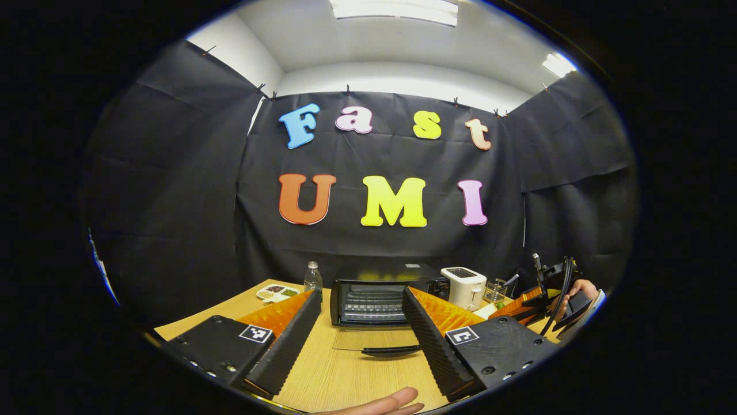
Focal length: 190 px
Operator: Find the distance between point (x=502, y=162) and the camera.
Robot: 36.0 in
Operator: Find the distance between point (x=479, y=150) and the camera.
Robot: 37.5 in
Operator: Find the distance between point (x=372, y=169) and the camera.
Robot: 38.0 in
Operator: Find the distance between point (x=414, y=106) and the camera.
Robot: 40.4 in
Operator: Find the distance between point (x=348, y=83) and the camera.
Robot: 43.2 in
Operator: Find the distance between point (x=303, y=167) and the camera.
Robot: 36.5 in
